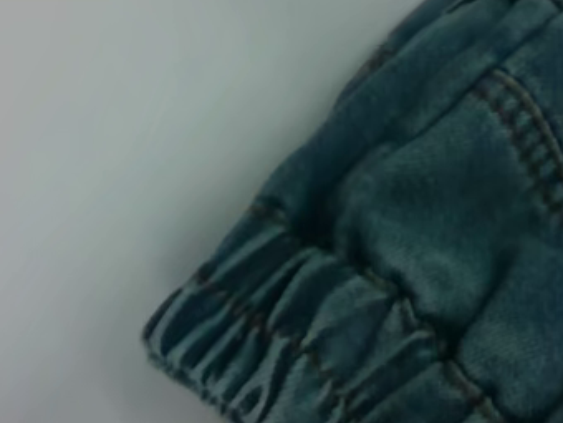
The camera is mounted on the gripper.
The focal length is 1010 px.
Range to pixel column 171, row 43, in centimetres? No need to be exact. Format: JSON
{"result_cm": 27}
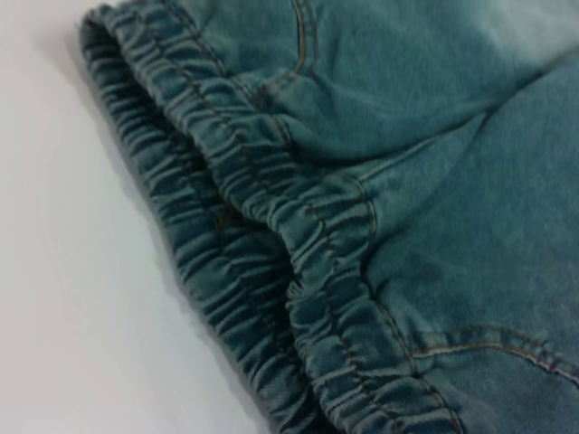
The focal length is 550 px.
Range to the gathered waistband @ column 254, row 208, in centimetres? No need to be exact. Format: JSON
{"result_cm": 21}
